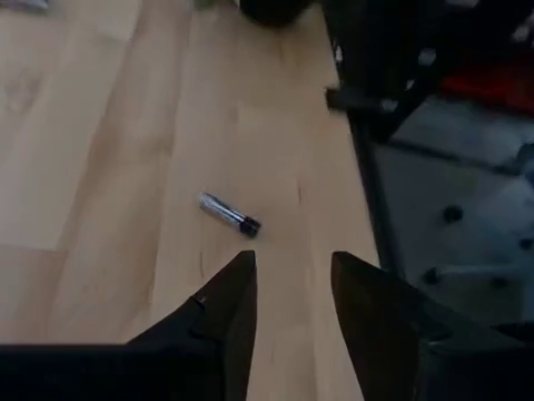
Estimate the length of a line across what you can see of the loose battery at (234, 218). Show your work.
True size ≈ 4.3 cm
Opposite edges: (200, 198), (257, 232)
Size in pixels = √((257 - 200)² + (232 - 198)²) = 66 px
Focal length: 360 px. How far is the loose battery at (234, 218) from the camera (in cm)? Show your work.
Depth = focal length × true size / size in pixels = 360 × 4.3 / 66 = 23.5 cm
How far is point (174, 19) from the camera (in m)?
0.322
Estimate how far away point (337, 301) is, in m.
0.100
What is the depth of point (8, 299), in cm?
17.0
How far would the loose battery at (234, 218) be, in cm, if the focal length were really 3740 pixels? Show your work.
Depth = focal length × true size / size in pixels = 3740 × 4.3 / 66 = 243.7 cm
